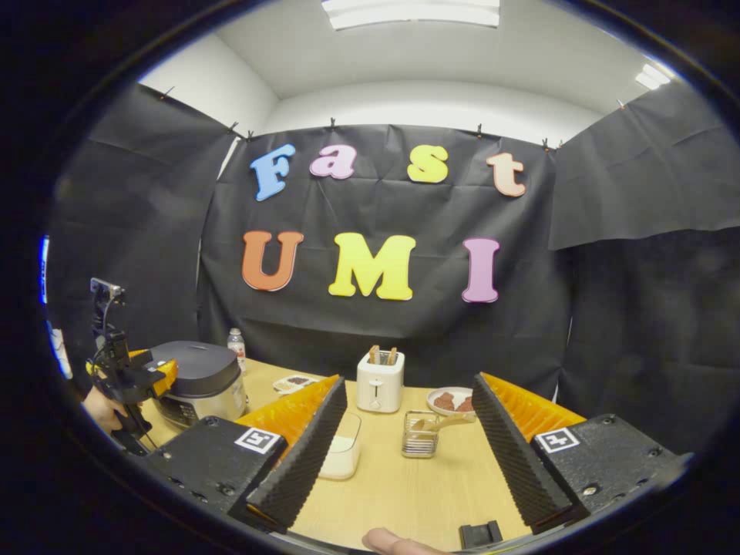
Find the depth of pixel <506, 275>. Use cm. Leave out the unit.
96.1

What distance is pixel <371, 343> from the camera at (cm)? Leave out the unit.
99.9

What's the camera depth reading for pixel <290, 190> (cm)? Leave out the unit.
111.8

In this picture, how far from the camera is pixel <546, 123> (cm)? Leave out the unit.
109.1

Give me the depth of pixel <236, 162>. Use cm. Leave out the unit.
115.6

